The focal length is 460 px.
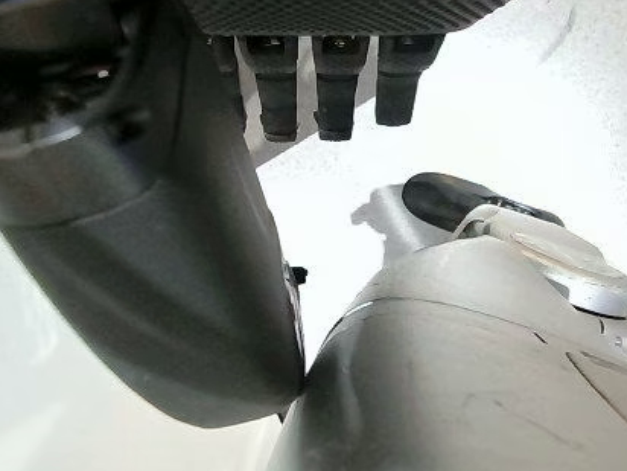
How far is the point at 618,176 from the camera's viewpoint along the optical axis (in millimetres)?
618

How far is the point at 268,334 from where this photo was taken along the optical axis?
7.0 centimetres

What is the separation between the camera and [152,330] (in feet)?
0.202

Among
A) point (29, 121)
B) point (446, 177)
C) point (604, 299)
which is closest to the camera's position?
point (29, 121)

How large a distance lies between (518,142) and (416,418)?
2.095 feet

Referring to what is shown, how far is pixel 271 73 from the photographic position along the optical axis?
14.4 cm

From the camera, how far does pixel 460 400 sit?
7.0 centimetres

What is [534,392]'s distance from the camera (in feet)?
0.248

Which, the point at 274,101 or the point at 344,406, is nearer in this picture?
the point at 344,406

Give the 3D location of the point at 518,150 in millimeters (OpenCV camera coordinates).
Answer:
(278, -117, 629)

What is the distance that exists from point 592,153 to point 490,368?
0.652 metres

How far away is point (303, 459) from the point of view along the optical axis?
73 mm

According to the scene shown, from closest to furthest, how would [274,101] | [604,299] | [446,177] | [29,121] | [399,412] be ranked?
[29,121]
[399,412]
[274,101]
[604,299]
[446,177]

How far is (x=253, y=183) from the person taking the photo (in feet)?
0.219

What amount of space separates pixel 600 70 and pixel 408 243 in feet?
1.114

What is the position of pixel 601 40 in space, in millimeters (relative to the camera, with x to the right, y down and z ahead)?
(383, -260, 612)

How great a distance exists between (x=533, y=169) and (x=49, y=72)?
0.669 m

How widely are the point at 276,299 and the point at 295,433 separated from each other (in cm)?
2.6

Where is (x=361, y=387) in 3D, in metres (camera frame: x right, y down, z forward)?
(0.008, 0.025, 0.078)

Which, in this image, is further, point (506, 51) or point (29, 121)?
point (506, 51)

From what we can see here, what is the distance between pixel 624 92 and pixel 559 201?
0.166 meters

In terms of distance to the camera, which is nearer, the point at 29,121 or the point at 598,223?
the point at 29,121

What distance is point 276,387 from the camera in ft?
0.251
